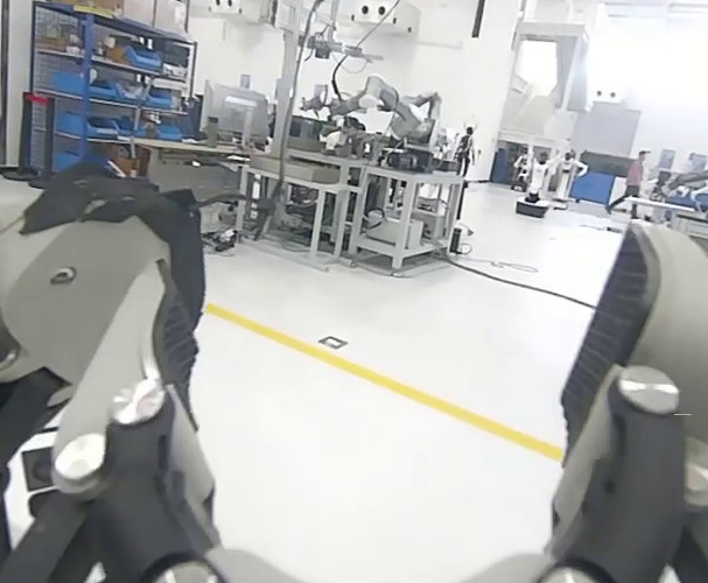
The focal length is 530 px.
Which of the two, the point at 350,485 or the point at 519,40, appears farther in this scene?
the point at 519,40

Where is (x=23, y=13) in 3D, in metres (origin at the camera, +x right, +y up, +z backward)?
(-2.455, 2.100, -3.845)

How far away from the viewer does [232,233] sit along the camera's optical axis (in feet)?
13.58

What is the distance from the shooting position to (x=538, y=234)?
6.21m

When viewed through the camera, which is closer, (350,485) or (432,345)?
(350,485)

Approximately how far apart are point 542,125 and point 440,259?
337.7 cm

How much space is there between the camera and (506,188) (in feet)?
23.42

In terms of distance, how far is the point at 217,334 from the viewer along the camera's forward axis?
2632mm

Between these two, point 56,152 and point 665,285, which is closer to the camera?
point 665,285

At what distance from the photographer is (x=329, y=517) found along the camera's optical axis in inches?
63.42

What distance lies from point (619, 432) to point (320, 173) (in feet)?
13.50

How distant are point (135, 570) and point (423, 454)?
200.4 cm

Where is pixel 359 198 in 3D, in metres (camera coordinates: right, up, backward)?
(0.062, 0.760, -4.105)

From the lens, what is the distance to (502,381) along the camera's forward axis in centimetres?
263.3

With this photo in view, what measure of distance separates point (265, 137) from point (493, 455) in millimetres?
3367

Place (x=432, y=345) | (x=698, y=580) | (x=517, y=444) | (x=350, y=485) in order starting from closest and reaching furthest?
(x=698, y=580), (x=350, y=485), (x=517, y=444), (x=432, y=345)

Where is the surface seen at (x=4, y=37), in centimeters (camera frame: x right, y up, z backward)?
(-257.4, 189.8, -383.0)

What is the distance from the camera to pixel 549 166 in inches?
270.09

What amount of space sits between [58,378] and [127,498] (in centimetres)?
6.5

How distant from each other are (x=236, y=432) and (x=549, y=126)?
6.43 m

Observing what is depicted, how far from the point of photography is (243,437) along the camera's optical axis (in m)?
1.90

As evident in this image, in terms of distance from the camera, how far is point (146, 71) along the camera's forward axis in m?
4.29

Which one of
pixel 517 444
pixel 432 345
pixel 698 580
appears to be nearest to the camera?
pixel 698 580
